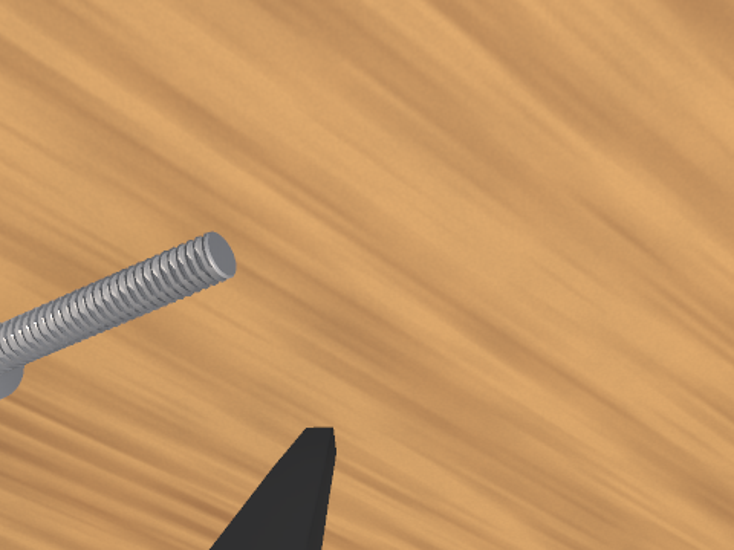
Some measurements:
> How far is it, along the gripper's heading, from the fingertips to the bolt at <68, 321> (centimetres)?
Around 0.6 cm.
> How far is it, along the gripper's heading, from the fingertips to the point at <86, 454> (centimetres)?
Around 1.7 cm.
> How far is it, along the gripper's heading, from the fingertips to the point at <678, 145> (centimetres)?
Around 2.3 cm.
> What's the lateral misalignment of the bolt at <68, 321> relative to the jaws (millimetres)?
93 mm to the left.
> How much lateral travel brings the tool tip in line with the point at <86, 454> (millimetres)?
107 mm to the left.
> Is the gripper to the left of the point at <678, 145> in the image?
Yes.
